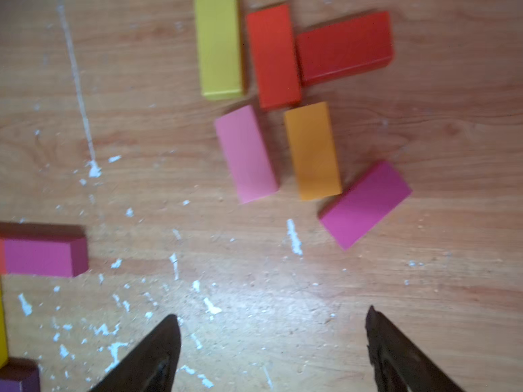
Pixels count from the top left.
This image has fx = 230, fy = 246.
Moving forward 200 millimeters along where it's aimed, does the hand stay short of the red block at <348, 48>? nope
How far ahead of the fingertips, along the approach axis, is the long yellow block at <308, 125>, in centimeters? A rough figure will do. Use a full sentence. The along-axis distance from the fingertips to the long yellow block at <308, 125> works out to 10 centimeters.
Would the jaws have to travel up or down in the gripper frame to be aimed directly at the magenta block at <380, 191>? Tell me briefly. You'd move up.
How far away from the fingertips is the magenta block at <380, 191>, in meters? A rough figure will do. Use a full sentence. Distance from the claw tips to the magenta block at <380, 191> is estimated at 0.11 meters.
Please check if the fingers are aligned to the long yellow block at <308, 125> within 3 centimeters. nope
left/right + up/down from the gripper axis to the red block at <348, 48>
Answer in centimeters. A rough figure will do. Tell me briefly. You'd move 5 centimeters right and 10 centimeters up.
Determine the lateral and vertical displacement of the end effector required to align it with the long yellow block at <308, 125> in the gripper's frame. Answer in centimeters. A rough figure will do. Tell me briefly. Move 2 centimeters right and 6 centimeters up.
